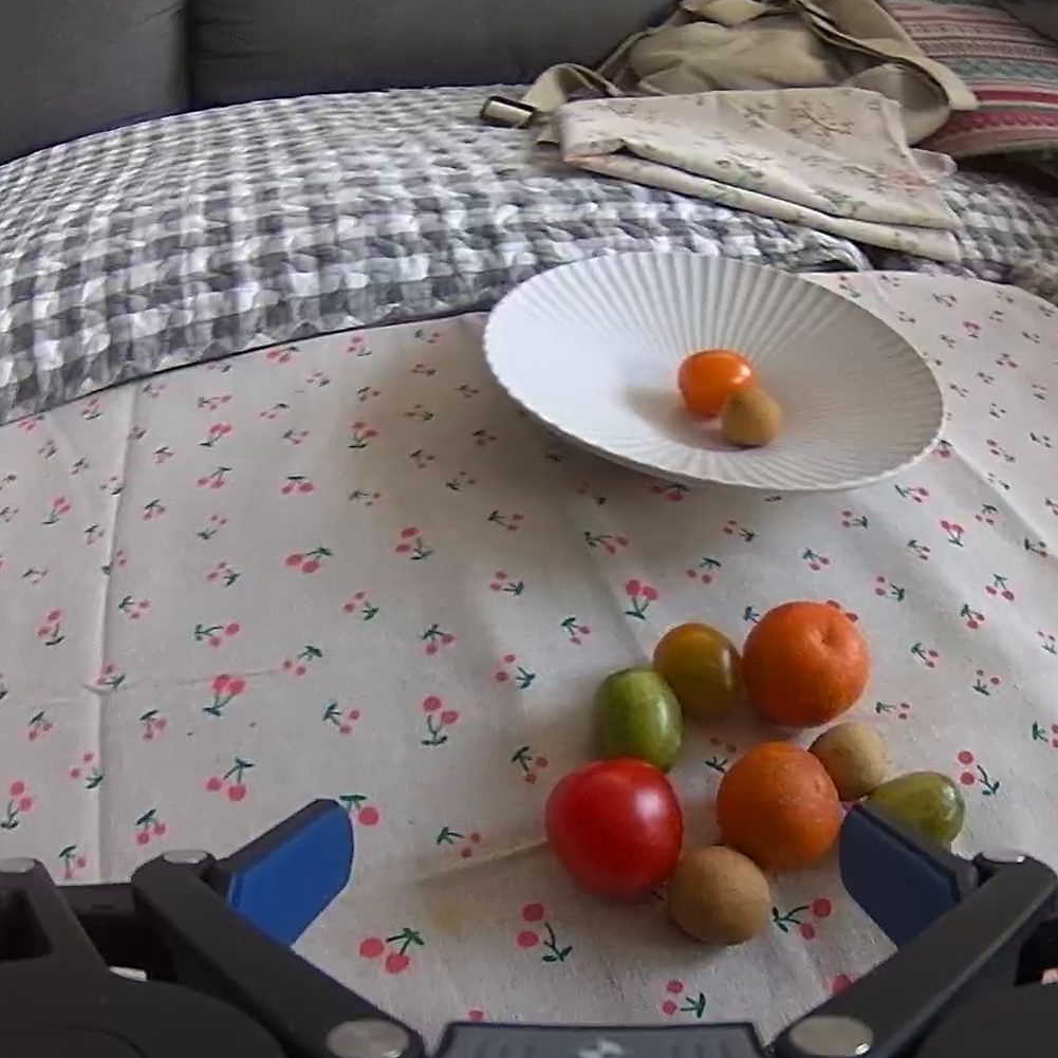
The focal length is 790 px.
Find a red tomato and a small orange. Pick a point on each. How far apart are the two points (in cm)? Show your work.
Red tomato: pixel (611, 817), depth ~ 19.8 cm
Small orange: pixel (776, 802), depth ~ 20.4 cm
Offset across the image ~ 4.4 cm
Depth offset = 20.4 - 19.8 = 0.6 cm
Total distance = sqrt(offset across the image**2 + depth offset**2) = sqrt(4.4**2 + 0.6**2) = 4.4 cm
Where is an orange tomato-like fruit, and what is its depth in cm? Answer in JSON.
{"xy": [711, 373], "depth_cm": 34.6}
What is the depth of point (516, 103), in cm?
57.2
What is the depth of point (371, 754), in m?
0.238
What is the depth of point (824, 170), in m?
0.535
